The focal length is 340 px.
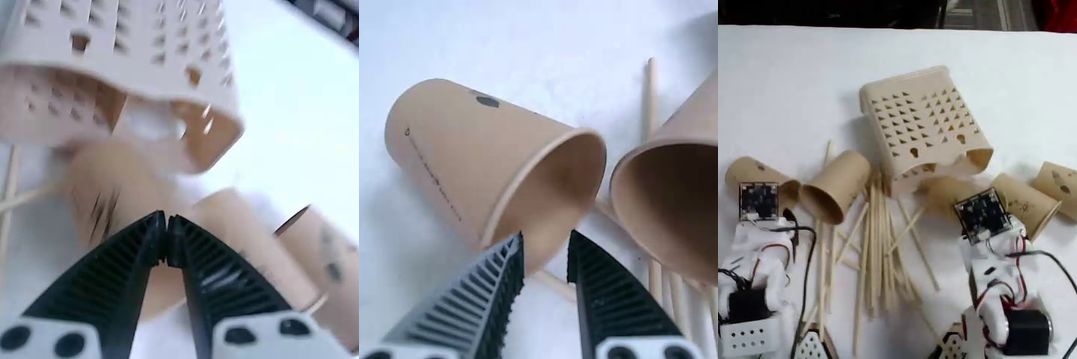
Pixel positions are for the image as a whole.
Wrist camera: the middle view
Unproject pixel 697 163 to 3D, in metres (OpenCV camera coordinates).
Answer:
(0.072, -0.007, 0.155)

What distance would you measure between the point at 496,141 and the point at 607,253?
53 mm

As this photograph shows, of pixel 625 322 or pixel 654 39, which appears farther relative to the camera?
pixel 654 39

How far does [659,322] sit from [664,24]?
0.603 ft

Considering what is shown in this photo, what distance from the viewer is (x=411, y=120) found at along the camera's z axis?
137 millimetres

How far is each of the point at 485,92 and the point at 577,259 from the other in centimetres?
12.2

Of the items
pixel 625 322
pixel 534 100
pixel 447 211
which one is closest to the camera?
pixel 625 322

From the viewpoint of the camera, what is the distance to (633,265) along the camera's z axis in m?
0.154

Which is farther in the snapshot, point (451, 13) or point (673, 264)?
point (451, 13)

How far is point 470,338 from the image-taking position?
8.3 centimetres

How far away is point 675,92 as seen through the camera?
0.187 m

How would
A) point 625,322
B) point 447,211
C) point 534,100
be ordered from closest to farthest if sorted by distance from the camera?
point 625,322
point 447,211
point 534,100

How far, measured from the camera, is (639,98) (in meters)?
0.189

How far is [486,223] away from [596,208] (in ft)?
0.243

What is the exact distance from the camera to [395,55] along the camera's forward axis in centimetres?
21.7

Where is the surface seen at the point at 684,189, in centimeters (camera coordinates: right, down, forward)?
(6.4, 0.4, 15.0)

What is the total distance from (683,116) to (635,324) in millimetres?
67

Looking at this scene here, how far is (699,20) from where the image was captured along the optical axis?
0.207 meters

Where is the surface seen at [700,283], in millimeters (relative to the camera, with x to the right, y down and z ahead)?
(70, 45, 148)

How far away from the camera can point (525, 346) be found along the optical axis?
0.481 ft

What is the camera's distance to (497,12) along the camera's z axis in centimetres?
22.6

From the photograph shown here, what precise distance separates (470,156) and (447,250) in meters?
0.070

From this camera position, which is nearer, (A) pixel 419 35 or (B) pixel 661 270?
(B) pixel 661 270
